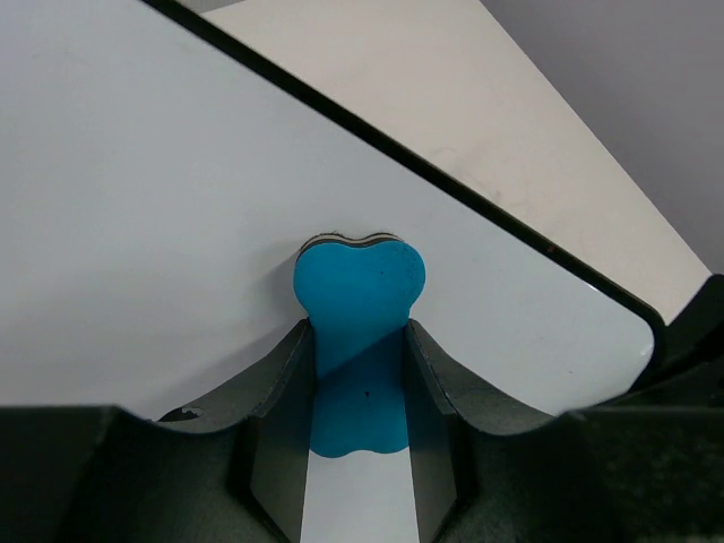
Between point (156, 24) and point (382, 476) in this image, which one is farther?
point (382, 476)

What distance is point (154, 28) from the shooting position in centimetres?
12.5

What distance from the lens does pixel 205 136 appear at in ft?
0.44

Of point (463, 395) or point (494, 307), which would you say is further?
point (494, 307)

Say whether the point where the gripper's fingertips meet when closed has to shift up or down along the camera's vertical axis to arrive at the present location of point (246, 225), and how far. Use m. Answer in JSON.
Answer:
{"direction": "up", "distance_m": 0.034}

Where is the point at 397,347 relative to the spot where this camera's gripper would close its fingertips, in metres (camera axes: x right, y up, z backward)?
(0.012, -0.004, 0.011)

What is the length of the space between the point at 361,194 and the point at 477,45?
392 millimetres

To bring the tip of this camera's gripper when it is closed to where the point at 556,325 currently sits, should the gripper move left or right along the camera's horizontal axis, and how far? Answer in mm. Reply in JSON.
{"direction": "right", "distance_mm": 71}

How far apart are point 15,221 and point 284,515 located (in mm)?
121

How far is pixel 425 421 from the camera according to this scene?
8.7 cm

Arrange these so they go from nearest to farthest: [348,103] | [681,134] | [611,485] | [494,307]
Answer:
1. [611,485]
2. [494,307]
3. [348,103]
4. [681,134]

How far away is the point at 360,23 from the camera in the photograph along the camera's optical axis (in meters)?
0.39

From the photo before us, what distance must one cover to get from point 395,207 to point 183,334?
0.267 feet

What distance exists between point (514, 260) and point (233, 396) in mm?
107

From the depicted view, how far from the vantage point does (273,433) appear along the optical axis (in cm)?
7.2

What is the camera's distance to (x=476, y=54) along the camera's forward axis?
445 mm

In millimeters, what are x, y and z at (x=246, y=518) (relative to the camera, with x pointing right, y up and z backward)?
(-17, -35, -64)

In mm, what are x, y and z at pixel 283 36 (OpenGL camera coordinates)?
(-64, 190, -346)

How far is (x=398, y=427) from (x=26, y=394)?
0.404 feet

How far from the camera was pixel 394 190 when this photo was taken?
14.4 cm

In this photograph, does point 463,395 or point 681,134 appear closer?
point 463,395

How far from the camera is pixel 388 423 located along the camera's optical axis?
0.475ft

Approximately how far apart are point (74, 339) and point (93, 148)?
61mm

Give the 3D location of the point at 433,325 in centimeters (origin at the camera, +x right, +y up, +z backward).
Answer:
(2.4, -1.6, -15.5)

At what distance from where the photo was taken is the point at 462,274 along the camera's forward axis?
15.2 cm

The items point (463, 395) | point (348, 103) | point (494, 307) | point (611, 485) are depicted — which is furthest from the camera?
point (348, 103)

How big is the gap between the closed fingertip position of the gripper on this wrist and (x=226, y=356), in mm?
46
